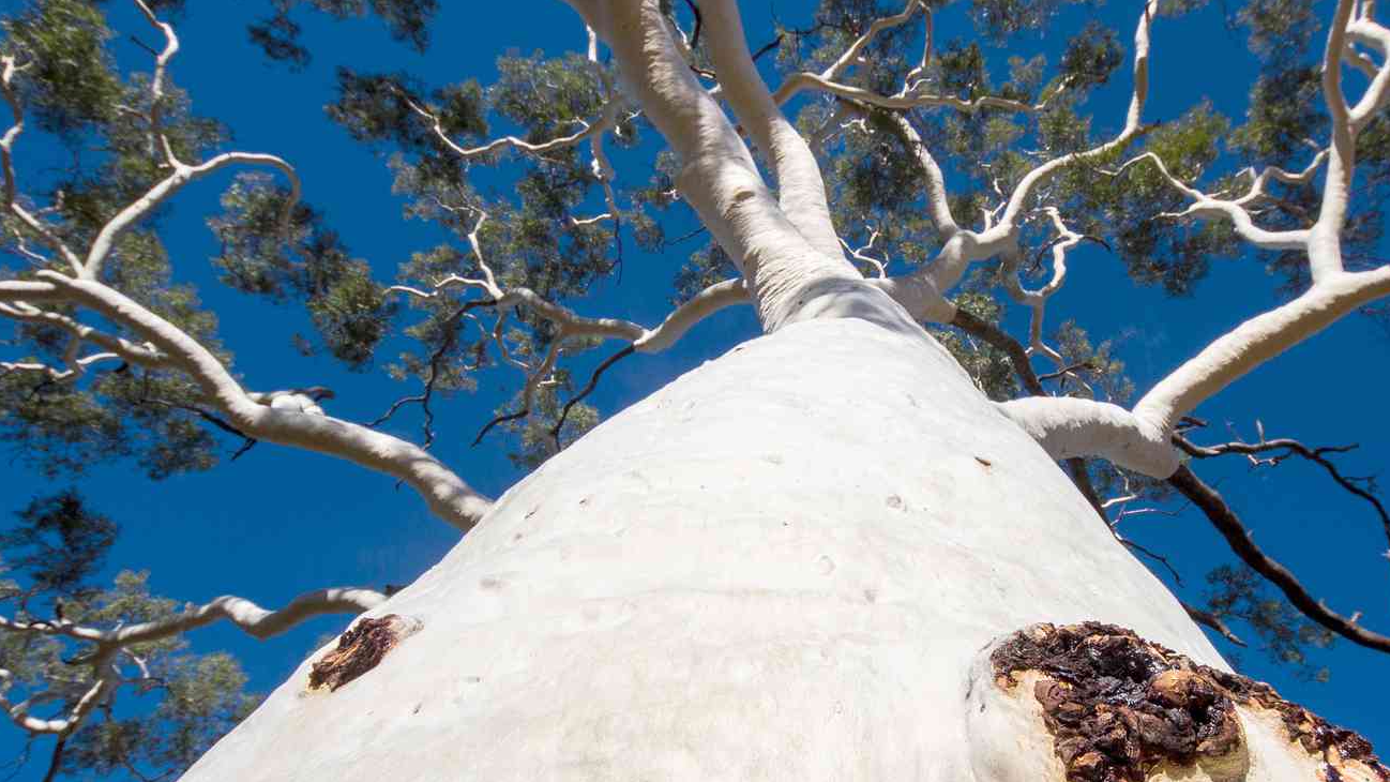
### Along the viewing direction, how far away is the spot at pixel (1053, 723)? (Unit: centimetres)
77.1 cm

### Measure how far the brown knot on trunk at (1122, 705) and the curved branch at (1377, 640) are from each other. (Unit: centimetres)
266.0 cm

### Of the curved branch at (1377, 640) and the brown knot on trunk at (1122, 705), which is a longer way from the camera?
The curved branch

### Tell me if the spot at pixel (1099, 761) is nearer to the camera than 40 cm. (Y/N)
N

### Distance between the spot at pixel (1099, 761) and the spot at pixel (1053, 723) please
(Unit: centimetres)
4.3 cm

